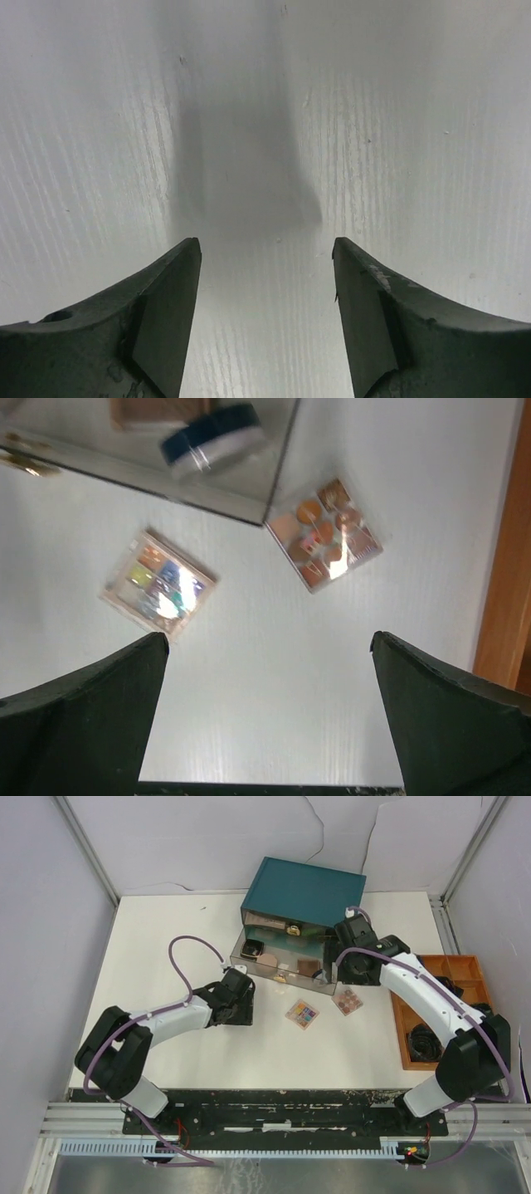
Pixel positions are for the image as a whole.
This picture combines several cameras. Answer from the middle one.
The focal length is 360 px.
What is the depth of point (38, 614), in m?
0.31
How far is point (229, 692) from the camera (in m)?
0.33
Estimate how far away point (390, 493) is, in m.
0.26
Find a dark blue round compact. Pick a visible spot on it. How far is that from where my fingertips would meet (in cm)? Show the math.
Where the fingertips would meet: pixel (268, 638), depth: about 15.0 cm
Dark blue round compact: pixel (213, 438), depth: about 19.4 cm
Ahead = object depth - fingertip depth = 19.4 - 15.0 = 4.4 cm
Right of the fingertips: about -3.1 cm
Down from the fingertips: about -10.3 cm
Distance = sqrt(ahead^2 + right^2 + down^2) = sqrt(4.4^2 + (-3.1)^2 + (-10.3)^2) = 11.6 cm
